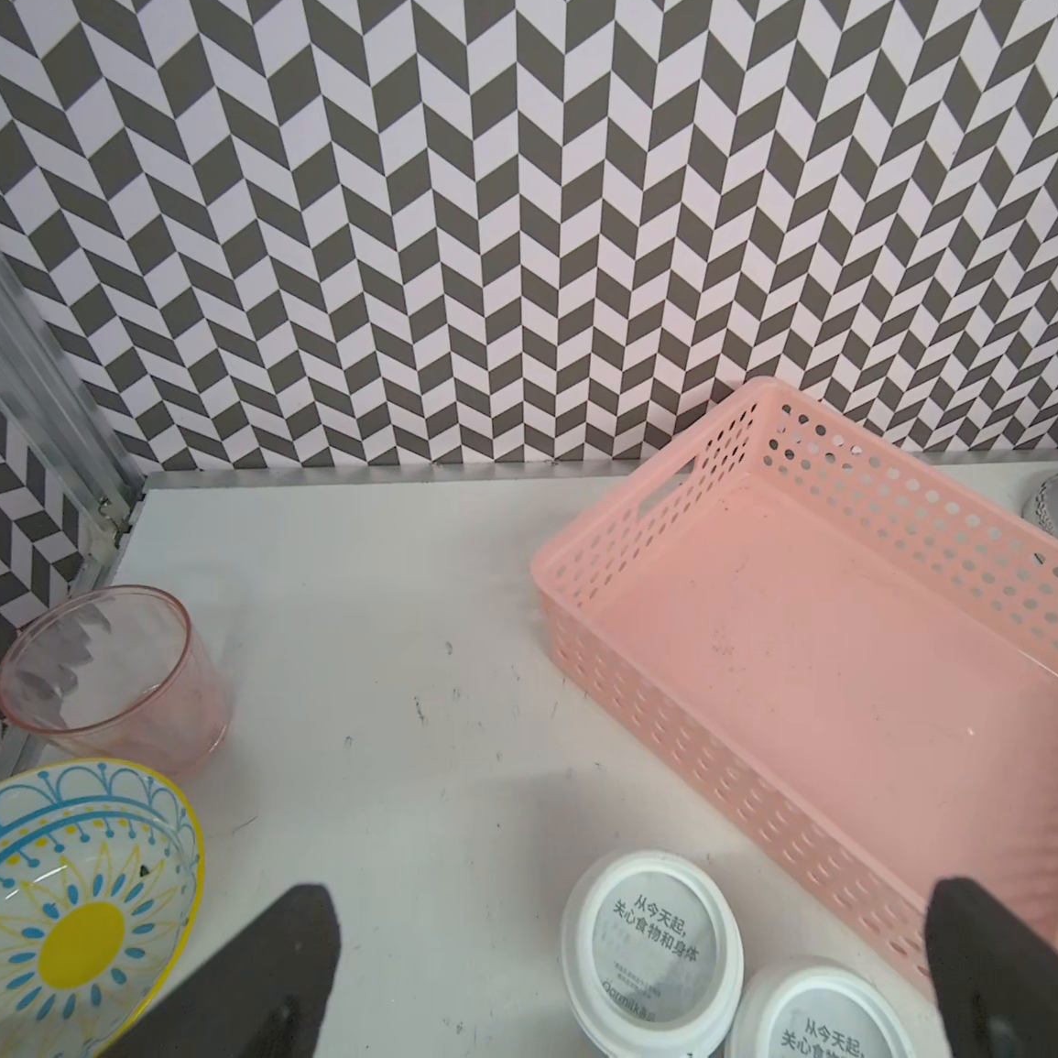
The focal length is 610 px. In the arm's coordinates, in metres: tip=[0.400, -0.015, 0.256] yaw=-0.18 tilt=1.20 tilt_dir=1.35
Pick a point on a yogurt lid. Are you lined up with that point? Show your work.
Yogurt lid: at (813, 1009)
Spot straight below the gripper: (537, 1041)
Error right in the picture ≈ 0.101 m
Error up in the picture ≈ 0.004 m
Picture right, in the arm's axes = (cos(yaw), sin(yaw)) = (cos(-0.18), sin(-0.18)) = (0.984, -0.179)
Picture up, in the arm's axes = (-sin(yaw), cos(yaw)) = (0.179, 0.984)
Move = error right × picture right + error up × picture up = 0.101 × (0.984, -0.179) + 0.004 × (0.179, 0.984) = (0.100, -0.014) m
New position = tip + move = (0.400, -0.015) + (0.100, -0.014) = (0.500, -0.029) m
Distance to move = √(0.100² + (-0.014)²) = 0.101 m
Lined up (within 0.02 m)? 0.101 ≥ 0.02, so no
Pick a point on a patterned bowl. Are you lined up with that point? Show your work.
Patterned bowl: at (7, 945)
Spot straight below the gripper: (537, 1041)
Error right in the picture ≈ -0.229 m
Error up in the picture ≈ 0.028 m
Picture right, in the arm's axes = (cos(yaw), sin(yaw)) = (cos(-0.18), sin(-0.18)) = (0.984, -0.179)
Picture up, in the arm's axes = (-sin(yaw), cos(yaw)) = (0.179, 0.984)
Move = error right × picture right + error up × picture up = -0.229 × (0.984, -0.179) + 0.028 × (0.179, 0.984) = (-0.220, 0.069) m
New position = tip + move = (0.400, -0.015) + (-0.220, 0.069) = (0.180, 0.054) m
Distance to move = √((-0.220)² + 0.069²) = 0.231 m
Lined up (within 0.02 m)? 0.231 ≥ 0.02, so no
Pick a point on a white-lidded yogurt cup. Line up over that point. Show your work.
White-lidded yogurt cup: at (648, 926)
Spot straight below the gripper: (537, 1041)
Error right in the picture ≈ 0.041 m
Error up in the picture ≈ 0.029 m
Picture right, in the arm's axes = (cos(yaw), sin(yaw)) = (cos(-0.18), sin(-0.18)) = (0.984, -0.179)
Picture up, in the arm's axes = (-sin(yaw), cos(yaw)) = (0.179, 0.984)
Move = error right × picture right + error up × picture up = 0.041 × (0.984, -0.179) + 0.029 × (0.179, 0.984) = (0.046, 0.021) m
New position = tip + move = (0.400, -0.015) + (0.046, 0.021) = (0.446, 0.006) m
Distance to move = √(0.046² + 0.021²) = 0.051 m
Lined up to begin with (within 0.02 m)? 0.051 ≥ 0.02, so no
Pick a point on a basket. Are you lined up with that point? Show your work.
Basket: at (923, 697)
Spot straight below the gripper: (537, 1041)
Error right in the picture ≈ 0.247 m
Error up in the picture ≈ 0.172 m
Picture right, in the arm's axes = (cos(yaw), sin(yaw)) = (cos(-0.18), sin(-0.18)) = (0.984, -0.179)
Picture up, in the arm's axes = (-sin(yaw), cos(yaw)) = (0.179, 0.984)
Move = error right × picture right + error up × picture up = 0.247 × (0.984, -0.179) + 0.172 × (0.179, 0.984) = (0.274, 0.125) m
New position = tip + move = (0.400, -0.015) + (0.274, 0.125) = (0.674, 0.110) m
Distance to move = √(0.274² + 0.125²) = 0.301 m
Lined up (within 0.02 m)? 0.301 ≥ 0.02, so no
